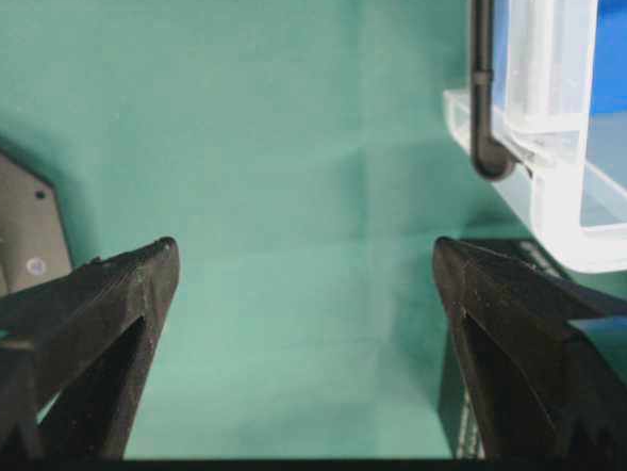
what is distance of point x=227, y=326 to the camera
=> Roughly 451 millimetres.
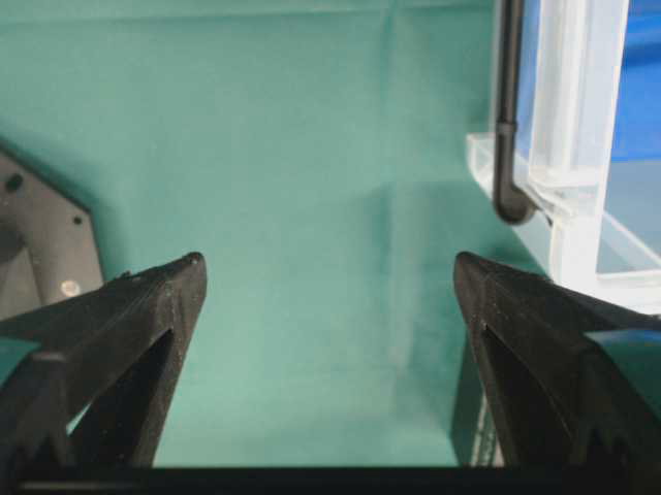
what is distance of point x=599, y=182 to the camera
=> Roughly 247 millimetres.
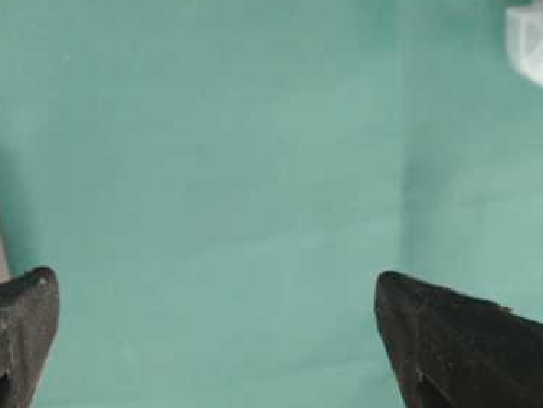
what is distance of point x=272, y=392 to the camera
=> Roughly 465 millimetres.
